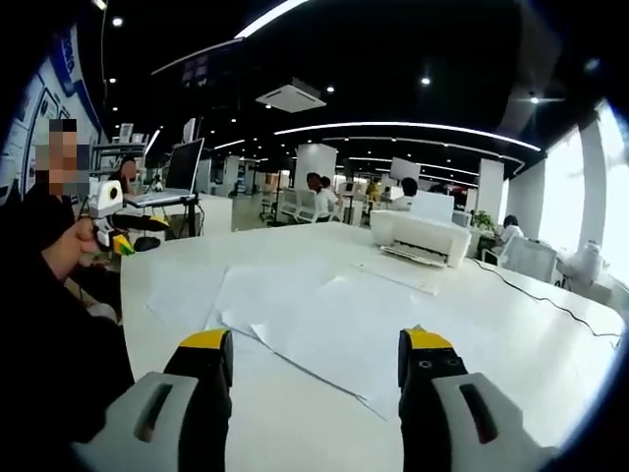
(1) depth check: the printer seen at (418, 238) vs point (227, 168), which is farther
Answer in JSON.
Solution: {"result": "point (227, 168)"}
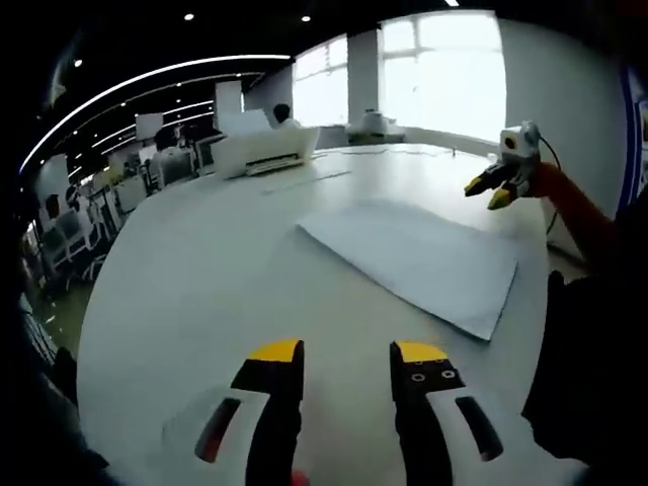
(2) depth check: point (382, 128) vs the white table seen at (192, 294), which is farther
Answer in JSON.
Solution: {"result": "point (382, 128)"}
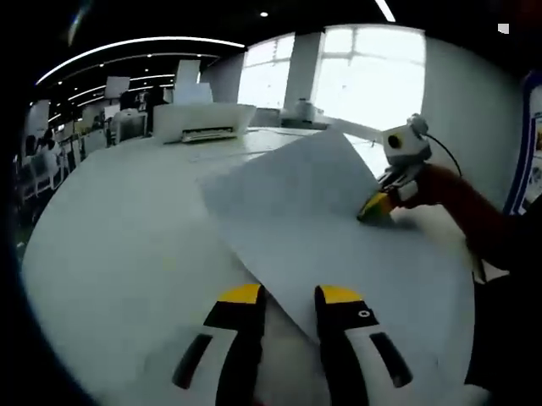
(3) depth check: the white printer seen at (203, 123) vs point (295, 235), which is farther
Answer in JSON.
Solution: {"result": "white printer seen at (203, 123)"}
